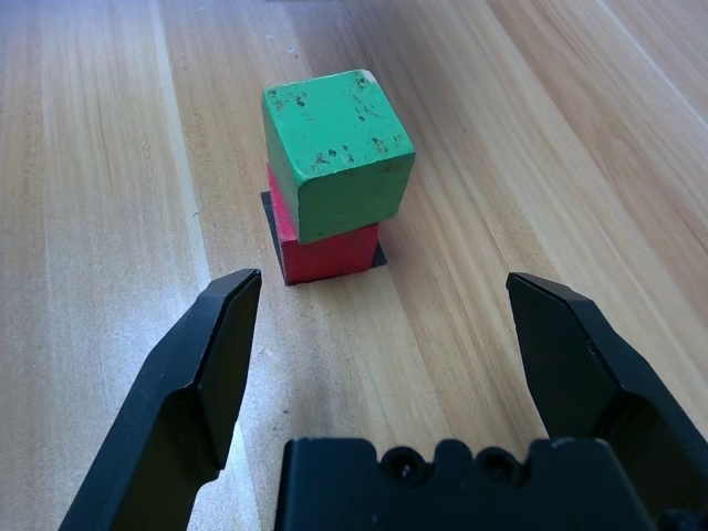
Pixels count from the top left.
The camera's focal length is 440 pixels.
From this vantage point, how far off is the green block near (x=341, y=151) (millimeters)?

139 mm

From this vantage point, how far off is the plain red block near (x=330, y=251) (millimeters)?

181 mm

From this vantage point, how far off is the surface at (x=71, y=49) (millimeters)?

255 mm

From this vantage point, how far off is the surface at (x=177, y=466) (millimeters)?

79 mm

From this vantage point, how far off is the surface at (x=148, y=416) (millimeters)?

72 mm

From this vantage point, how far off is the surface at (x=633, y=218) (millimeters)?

230 mm

